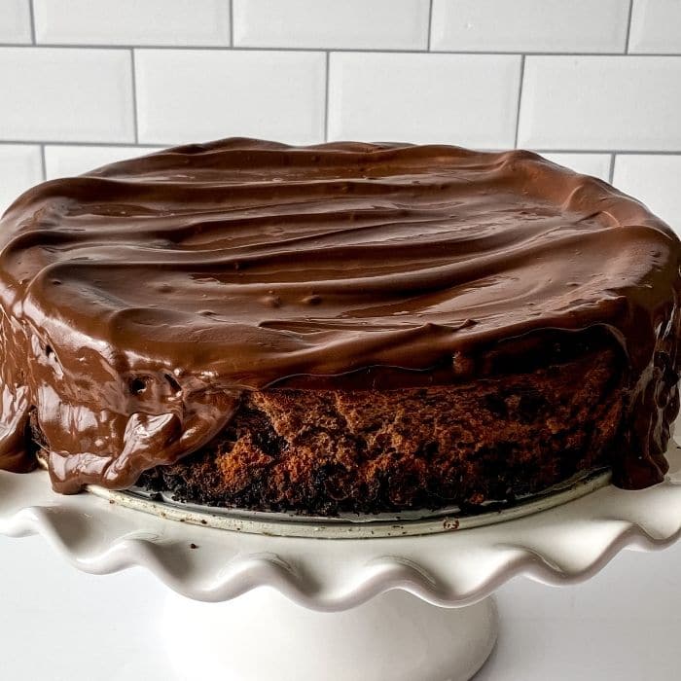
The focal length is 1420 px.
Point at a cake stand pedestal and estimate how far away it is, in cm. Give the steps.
Location: (328, 640)
Edge pixels: (164, 637), (494, 640)
Size in pixels = √((494 − 164)² + (640 − 637)²) = 330 px
True size ≈ 12.0 cm
Depth = focal length × true size ÷ size in pixels = 1420 × 12.0 ÷ 330 = 51.6 cm
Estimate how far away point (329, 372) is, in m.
0.45
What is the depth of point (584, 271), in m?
0.50
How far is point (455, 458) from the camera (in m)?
0.47
